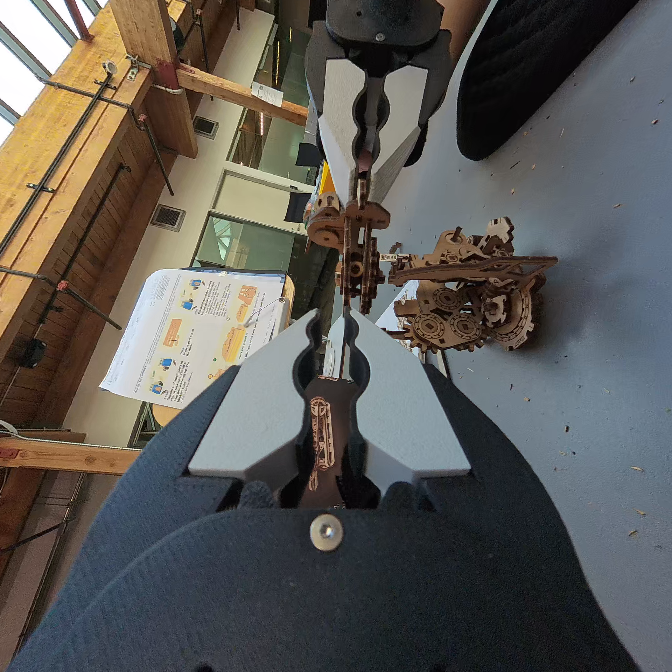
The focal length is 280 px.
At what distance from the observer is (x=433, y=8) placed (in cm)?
17.6

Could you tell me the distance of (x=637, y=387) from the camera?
0.111 meters

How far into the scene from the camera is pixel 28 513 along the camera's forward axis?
10.336 feet

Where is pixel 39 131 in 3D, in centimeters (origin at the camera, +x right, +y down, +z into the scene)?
(-326.0, -224.6, 309.5)

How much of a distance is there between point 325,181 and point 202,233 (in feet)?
15.708

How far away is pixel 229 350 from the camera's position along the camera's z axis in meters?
0.555

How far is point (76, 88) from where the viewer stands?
3.384m

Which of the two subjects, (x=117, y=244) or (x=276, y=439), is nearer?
(x=276, y=439)

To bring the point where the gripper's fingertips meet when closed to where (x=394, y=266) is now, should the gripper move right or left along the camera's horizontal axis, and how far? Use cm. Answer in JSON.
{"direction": "right", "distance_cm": 3.5}

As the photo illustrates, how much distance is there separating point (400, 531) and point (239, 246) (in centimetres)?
531.1

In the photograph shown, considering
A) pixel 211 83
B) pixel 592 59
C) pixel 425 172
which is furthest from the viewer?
pixel 211 83

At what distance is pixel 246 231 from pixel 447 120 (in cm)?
518.7

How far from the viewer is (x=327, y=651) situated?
0.126 feet

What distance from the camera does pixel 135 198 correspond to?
446.0 cm

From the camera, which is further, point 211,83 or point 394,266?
point 211,83

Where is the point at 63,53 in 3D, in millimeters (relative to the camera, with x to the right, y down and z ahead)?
(-3519, -3659, 3646)

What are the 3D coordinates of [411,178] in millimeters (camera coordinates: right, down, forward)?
(104, -217, 389)

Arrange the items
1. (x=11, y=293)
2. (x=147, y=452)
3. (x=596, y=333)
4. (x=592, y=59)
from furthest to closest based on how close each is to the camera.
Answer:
(x=11, y=293), (x=592, y=59), (x=596, y=333), (x=147, y=452)

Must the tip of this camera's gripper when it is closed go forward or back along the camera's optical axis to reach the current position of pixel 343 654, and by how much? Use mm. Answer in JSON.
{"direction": "back", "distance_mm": 115}

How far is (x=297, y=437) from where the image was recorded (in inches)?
2.81

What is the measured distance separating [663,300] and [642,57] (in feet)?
0.391

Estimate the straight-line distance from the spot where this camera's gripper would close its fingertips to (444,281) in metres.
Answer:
0.067

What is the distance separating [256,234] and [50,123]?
262.4 cm

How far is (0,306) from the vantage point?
250.3 cm

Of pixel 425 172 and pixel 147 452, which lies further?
pixel 425 172

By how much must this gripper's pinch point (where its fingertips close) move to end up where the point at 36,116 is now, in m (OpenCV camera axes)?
(-3.333, -2.430, 2.990)

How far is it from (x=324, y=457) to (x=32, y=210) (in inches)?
161.55
